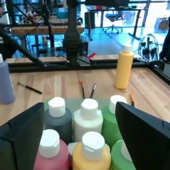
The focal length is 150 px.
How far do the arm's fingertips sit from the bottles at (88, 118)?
Approximately 14.2cm
